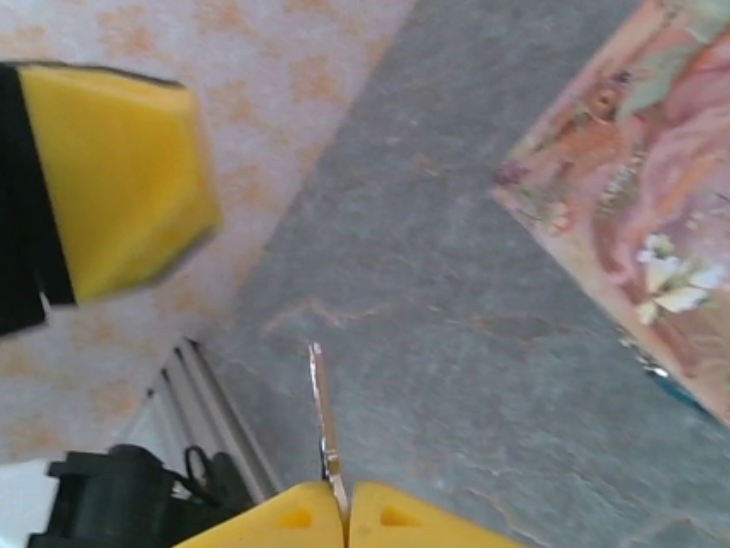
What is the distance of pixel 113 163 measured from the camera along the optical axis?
0.455 feet

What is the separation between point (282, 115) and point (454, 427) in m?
0.447

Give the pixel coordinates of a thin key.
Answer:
(328, 434)

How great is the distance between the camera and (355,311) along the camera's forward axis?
535mm

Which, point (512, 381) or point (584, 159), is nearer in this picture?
point (584, 159)

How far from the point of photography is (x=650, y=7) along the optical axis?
1.011 feet

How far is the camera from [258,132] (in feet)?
2.385

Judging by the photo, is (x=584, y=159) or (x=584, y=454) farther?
(x=584, y=454)

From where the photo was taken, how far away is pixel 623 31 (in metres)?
0.315

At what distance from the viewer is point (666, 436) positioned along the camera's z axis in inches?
12.13

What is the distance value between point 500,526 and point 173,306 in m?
0.502

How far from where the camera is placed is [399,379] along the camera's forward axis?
45.9 centimetres

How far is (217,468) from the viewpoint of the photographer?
56.6 centimetres

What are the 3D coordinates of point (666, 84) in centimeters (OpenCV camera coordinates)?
(12.7, -8.0, 28.2)

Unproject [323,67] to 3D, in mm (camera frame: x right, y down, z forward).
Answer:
(-46, -228, 734)

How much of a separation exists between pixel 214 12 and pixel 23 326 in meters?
0.572

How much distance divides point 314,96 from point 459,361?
421mm

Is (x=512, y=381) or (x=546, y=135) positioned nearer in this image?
(x=546, y=135)
